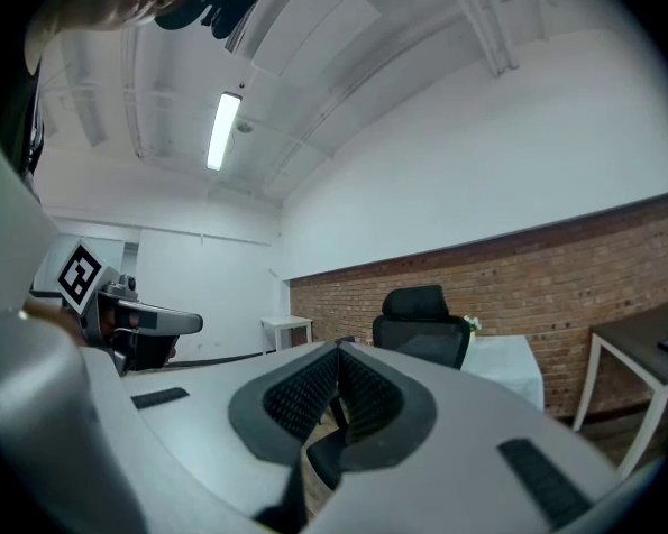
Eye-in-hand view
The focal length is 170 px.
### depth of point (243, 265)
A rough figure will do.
107 in

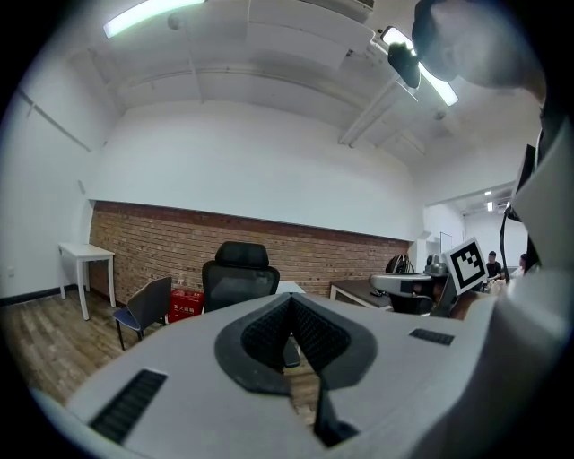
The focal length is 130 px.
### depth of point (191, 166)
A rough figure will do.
48 in

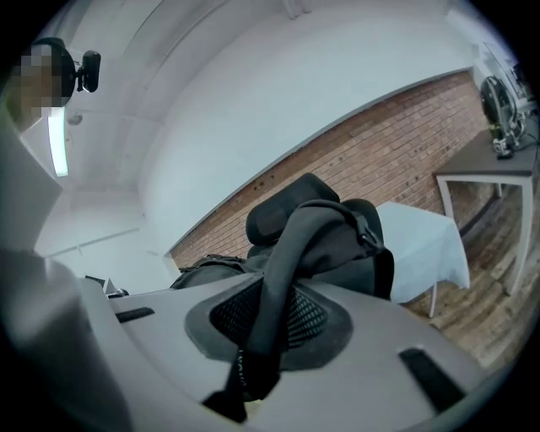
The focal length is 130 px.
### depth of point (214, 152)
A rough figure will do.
40 in

